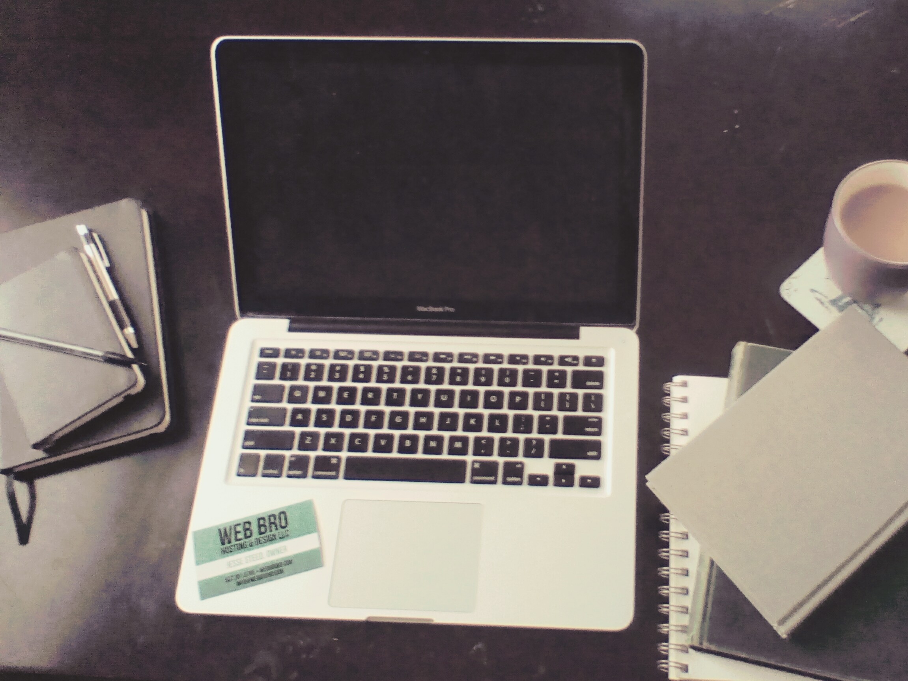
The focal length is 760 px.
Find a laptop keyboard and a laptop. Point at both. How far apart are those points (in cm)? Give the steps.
Laptop keyboard: at (425, 417), depth: about 57.0 cm
Laptop: at (426, 332), depth: about 59.8 cm
Gap across the image: about 6.5 cm
Depth gap = 59.8 - 57.0 = 2.8 cm
Distance = sqrt(gap across the image^2 + depth gap^2) = sqrt(6.5^2 + 2.8^2) = 7.1 cm
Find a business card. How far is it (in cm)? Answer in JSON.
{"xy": [257, 549], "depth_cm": 55.1}
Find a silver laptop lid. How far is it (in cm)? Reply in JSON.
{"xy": [433, 179], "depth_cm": 57.4}
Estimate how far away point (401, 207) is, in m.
0.581
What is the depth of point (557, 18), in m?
0.660
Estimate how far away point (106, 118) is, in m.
0.680
